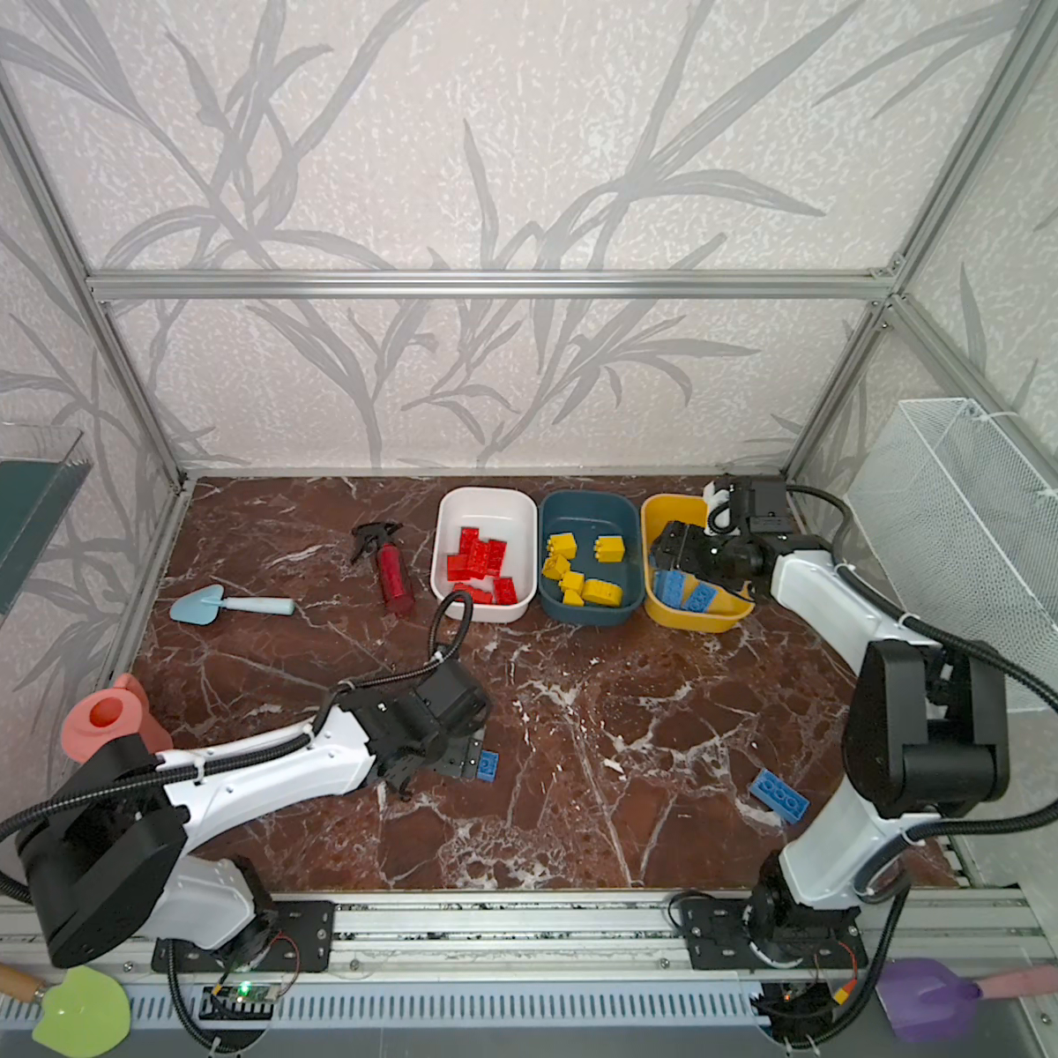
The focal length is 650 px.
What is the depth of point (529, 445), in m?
1.228
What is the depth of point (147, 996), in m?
0.716
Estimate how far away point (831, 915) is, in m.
0.641
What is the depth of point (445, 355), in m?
1.082
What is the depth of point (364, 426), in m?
1.199
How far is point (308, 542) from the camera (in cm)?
112.6
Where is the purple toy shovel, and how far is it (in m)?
(922, 1000), 0.701 m
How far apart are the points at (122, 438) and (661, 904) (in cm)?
106.5
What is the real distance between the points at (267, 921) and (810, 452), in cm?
114.0
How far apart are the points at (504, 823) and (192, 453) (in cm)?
86.7
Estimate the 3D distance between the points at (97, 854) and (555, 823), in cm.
56.1
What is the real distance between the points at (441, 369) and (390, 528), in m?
0.284
